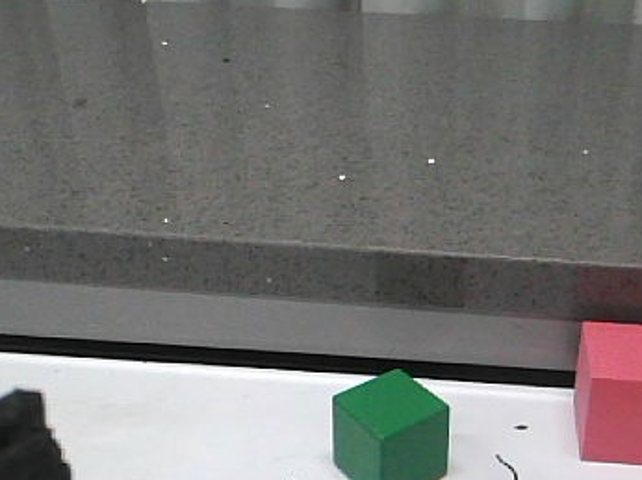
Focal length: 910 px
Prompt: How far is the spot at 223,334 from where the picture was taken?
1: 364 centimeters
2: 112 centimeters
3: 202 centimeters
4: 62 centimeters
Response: 4

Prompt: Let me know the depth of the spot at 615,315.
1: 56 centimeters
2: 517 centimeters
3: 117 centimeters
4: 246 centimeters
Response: 1

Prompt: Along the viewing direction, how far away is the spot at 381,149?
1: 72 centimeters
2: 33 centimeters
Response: 1

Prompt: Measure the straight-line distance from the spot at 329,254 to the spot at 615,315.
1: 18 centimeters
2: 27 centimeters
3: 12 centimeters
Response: 1

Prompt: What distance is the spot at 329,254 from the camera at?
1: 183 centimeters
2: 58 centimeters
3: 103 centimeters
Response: 2

